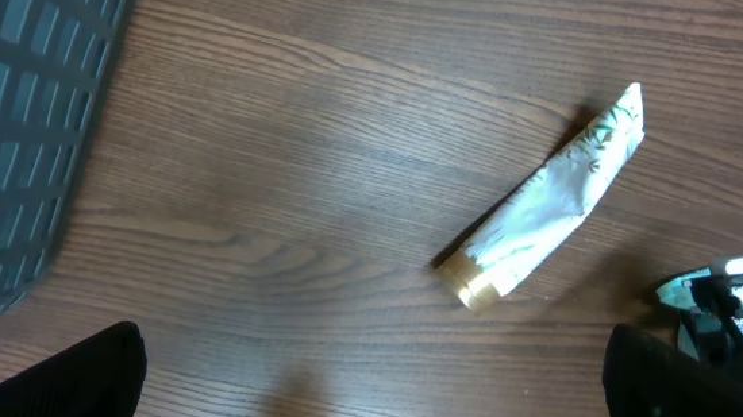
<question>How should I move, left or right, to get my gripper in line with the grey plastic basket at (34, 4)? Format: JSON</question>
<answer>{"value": "left"}</answer>
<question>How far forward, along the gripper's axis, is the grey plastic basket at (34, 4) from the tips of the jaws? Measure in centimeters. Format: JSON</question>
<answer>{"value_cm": 16.2}</answer>
